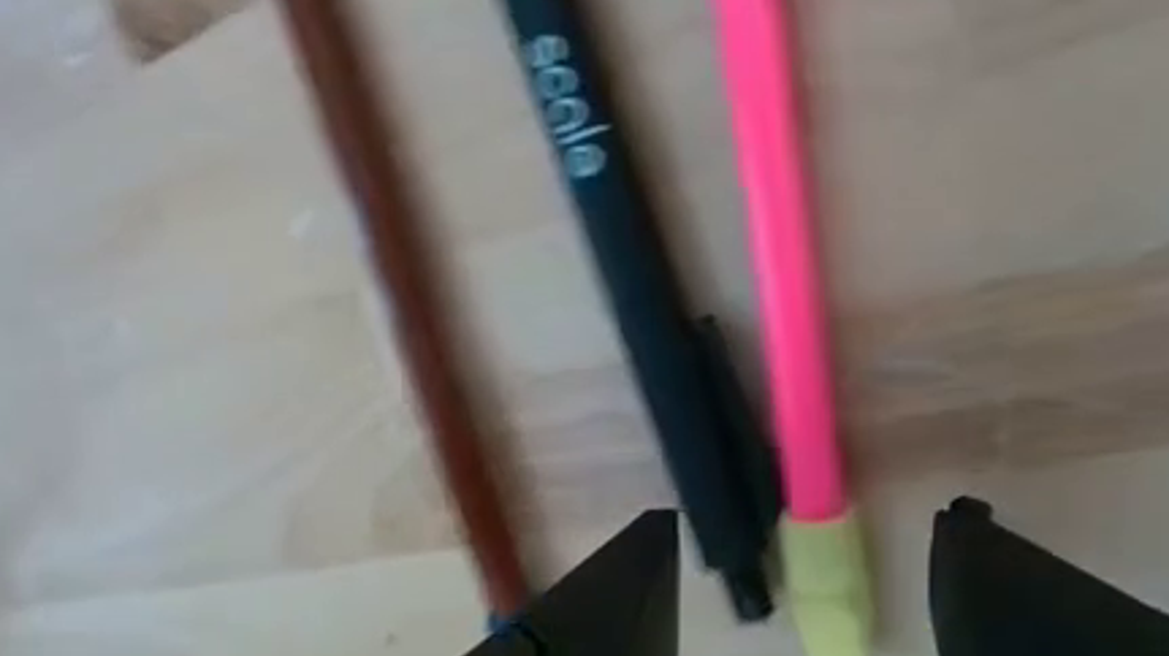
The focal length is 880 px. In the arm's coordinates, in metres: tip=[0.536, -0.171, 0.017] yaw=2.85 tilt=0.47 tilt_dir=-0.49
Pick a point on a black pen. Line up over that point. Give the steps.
Black pen: at (611, 237)
Going straight down, the gripper lands at: (809, 518)
Gap right in the image ≈ -0.028 m
Gap up in the image ≈ 0.035 m
Image right, in the arm's axes = (cos(yaw), sin(yaw)) = (cos(2.85), sin(2.85)) = (-0.958, 0.287)
Image up, in the arm's axes = (-sin(yaw), cos(yaw)) = (-0.287, -0.958)
Move = gap right × image right + gap up × image up = -0.028 × (-0.958, 0.287) + 0.035 × (-0.287, -0.958) = (0.017, -0.042) m
Goal = tip + move = (0.536, -0.171) + (0.017, -0.042) = (0.553, -0.213) m
Length of the move = √(0.017² + (-0.042)²) = 0.045 m
Lined up before the move (within 0.02 m)? 0.045 ≥ 0.02, so no
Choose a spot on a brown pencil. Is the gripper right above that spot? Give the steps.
Brown pencil: at (381, 264)
Going straight down, the gripper lands at: (809, 518)
Gap right in the image ≈ -0.075 m
Gap up in the image ≈ 0.029 m
Image right, in the arm's axes = (cos(yaw), sin(yaw)) = (cos(2.85), sin(2.85)) = (-0.958, 0.287)
Image up, in the arm's axes = (-sin(yaw), cos(yaw)) = (-0.287, -0.958)
Move = gap right × image right + gap up × image up = -0.075 × (-0.958, 0.287) + 0.029 × (-0.287, -0.958) = (0.064, -0.049) m
Goal = tip + move = (0.536, -0.171) + (0.064, -0.049) = (0.600, -0.220) m
Length of the move = √(0.064² + (-0.049)²) = 0.081 m
Lined up (within 0.02 m)? 0.081 ≥ 0.02, so no
